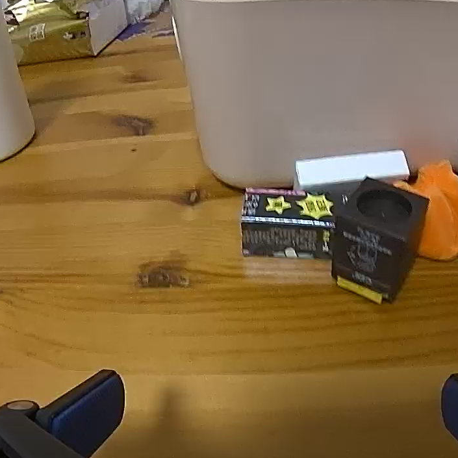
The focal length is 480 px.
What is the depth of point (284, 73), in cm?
22.0
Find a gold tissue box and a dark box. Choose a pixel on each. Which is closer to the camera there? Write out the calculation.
Gold tissue box: at (65, 22), depth: about 44.1 cm
Dark box: at (379, 225), depth: about 19.9 cm
Comparison: 19.9 < 44.1
Answer: dark box
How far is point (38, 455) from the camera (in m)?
0.074
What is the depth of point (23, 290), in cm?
23.7
